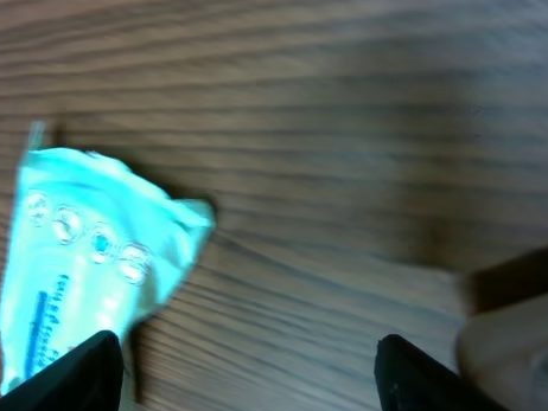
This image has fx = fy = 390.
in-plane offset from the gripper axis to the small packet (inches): left 2.0; up 0.3
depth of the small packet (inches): 5.2
